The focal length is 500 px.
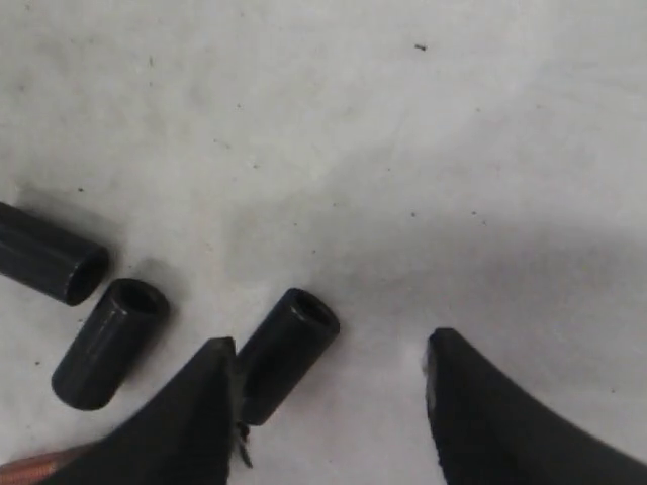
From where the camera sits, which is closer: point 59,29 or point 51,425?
point 59,29

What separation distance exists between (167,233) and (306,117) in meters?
0.05

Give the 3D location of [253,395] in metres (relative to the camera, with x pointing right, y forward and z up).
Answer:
(-0.020, 0.132, -0.046)

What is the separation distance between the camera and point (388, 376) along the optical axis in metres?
0.14

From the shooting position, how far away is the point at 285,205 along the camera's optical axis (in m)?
0.14

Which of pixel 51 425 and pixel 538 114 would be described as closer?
pixel 538 114

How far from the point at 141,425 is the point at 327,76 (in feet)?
0.30

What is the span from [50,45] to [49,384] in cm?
10.0

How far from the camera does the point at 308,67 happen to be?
12.9cm

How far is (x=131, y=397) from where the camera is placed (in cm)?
15.2

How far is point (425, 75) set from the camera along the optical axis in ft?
0.41

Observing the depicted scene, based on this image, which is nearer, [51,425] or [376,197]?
[376,197]

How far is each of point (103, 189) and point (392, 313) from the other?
88 mm

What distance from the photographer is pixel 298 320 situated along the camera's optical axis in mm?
127

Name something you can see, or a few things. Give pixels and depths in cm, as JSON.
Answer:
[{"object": "sleeve", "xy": [288, 349], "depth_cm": 12.9}, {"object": "counter", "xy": [404, 131], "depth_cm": 12.9}]

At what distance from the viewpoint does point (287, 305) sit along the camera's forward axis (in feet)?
0.42

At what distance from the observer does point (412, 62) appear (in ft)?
0.41

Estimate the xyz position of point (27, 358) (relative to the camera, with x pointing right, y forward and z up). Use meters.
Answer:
(-0.092, 0.154, -0.041)
